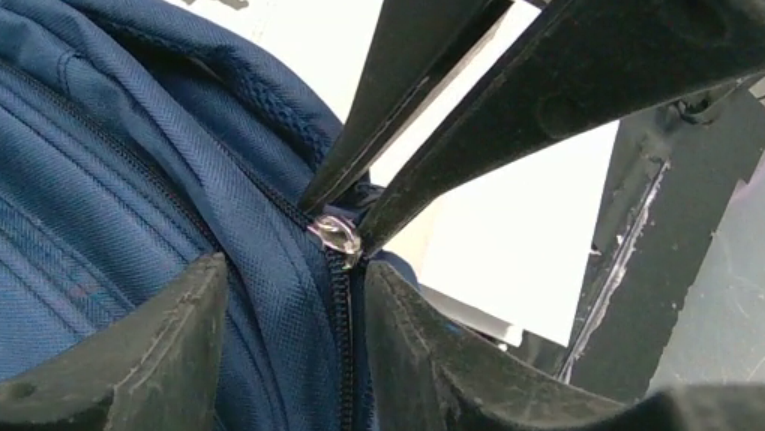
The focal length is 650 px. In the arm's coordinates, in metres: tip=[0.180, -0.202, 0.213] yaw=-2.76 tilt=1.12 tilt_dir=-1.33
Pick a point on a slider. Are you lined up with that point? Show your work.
Slider: pixel (336, 235)
Where the gripper would land if lowered vertically: (287, 271)
Offset right in the image ≈ 0.012 m
Offset up in the image ≈ 0.009 m
Image right, in the arm's axes = (cos(yaw), sin(yaw)) = (cos(-2.76), sin(-2.76)) = (-0.928, -0.372)
Image up, in the arm's axes = (-sin(yaw), cos(yaw)) = (0.372, -0.928)
Move = offset right × image right + offset up × image up = 0.012 × (-0.928, -0.372) + 0.009 × (0.372, -0.928) = (-0.008, -0.013) m
Target = tip + move = (0.180, -0.202) + (-0.008, -0.013) = (0.172, -0.215) m
Distance to move = √((-0.008)² + (-0.013)²) = 0.015 m
Lined up (within 0.02 m)? 0.015 < 0.02, so yes
